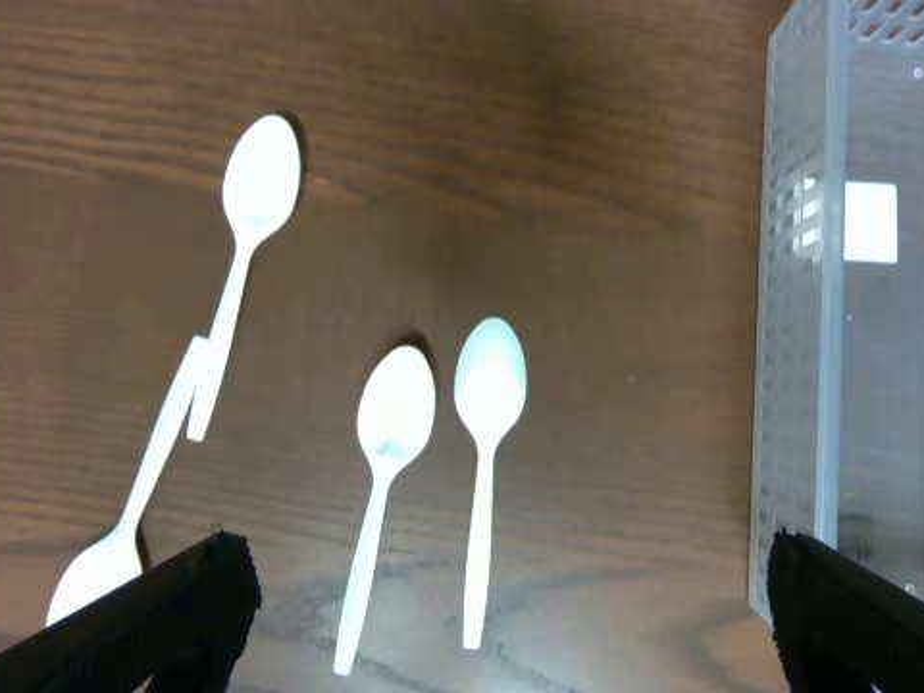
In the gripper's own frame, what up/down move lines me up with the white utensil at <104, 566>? The gripper's vertical error to the white utensil at <104, 566>, expressed in its own frame, is 161 mm down.
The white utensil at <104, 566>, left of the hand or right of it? The lateral correction needed for the white utensil at <104, 566> is to the left.
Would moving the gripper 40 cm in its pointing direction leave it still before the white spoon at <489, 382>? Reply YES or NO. NO
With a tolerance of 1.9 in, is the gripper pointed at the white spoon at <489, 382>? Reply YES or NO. NO
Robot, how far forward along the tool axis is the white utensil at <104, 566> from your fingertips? In the gripper's forward direction, the gap from the tips to the white utensil at <104, 566> measures 156 mm.
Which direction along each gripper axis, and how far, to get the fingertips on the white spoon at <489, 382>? Measured from the fingertips in the gripper frame, the white spoon at <489, 382> lies 7 mm left, 87 mm down and 214 mm forward.
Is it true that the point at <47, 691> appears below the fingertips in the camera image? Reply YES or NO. YES.
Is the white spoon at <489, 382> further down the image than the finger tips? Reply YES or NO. NO.
